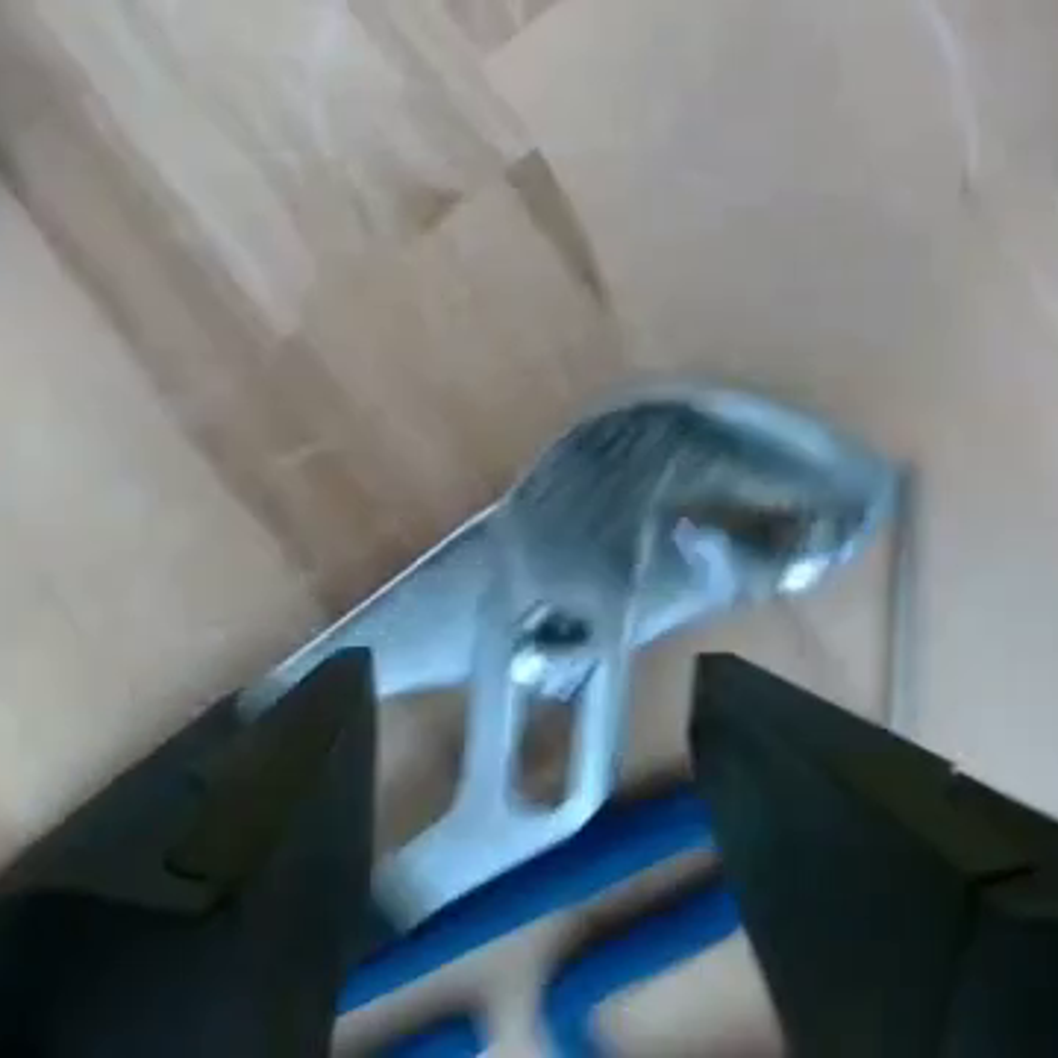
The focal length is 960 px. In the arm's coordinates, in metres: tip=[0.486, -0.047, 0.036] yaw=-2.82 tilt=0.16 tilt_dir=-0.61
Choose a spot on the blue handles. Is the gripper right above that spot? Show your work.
Blue handles: at (653, 938)
Spot straight below the gripper: (540, 628)
Offset right in the picture ≈ 0.020 m
Offset up in the picture ≈ -0.054 m
Picture right, in the arm's axes = (cos(yaw), sin(yaw)) = (cos(-2.82), sin(-2.82)) = (-0.949, -0.316)
Picture up, in the arm's axes = (-sin(yaw), cos(yaw)) = (0.316, -0.949)
Move = offset right × picture right + offset up × picture up = 0.020 × (-0.949, -0.316) + (-0.054) × (0.316, -0.949) = (-0.036, 0.045) m
Target = tip + move = (0.486, -0.047) + (-0.036, 0.045) = (0.450, -0.002) m
Length of the move = √((-0.036)² + 0.045²) = 0.058 m
Lined up (within 0.02 m)? 0.058 ≥ 0.02, so no
